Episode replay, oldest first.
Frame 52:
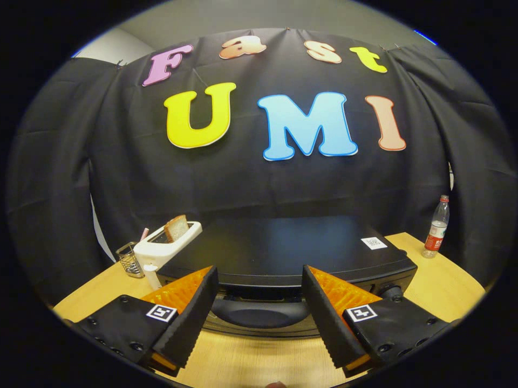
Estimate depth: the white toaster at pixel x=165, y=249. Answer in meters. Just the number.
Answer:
0.27
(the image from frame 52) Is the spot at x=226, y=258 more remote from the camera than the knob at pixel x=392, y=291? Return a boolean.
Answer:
True
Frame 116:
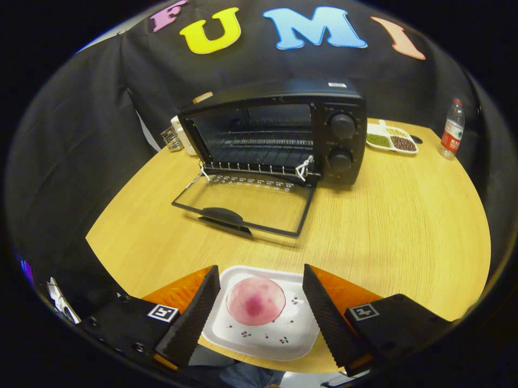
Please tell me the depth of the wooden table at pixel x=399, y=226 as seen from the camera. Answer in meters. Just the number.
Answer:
0.21
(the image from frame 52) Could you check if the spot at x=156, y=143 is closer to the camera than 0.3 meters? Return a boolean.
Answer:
False
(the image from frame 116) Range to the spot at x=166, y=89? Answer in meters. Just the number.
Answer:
0.65
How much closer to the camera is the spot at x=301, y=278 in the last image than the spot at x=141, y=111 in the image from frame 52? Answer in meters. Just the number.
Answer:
0.38
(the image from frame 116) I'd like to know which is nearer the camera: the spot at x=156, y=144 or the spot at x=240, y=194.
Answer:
spot at x=240, y=194
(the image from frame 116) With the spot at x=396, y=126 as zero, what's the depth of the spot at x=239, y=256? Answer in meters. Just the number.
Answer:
-0.19
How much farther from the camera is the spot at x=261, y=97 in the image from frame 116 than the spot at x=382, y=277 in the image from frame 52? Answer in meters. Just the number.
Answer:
0.09
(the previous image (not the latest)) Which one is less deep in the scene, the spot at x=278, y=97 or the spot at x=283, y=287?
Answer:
spot at x=283, y=287
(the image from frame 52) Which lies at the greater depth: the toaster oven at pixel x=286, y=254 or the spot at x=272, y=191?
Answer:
spot at x=272, y=191
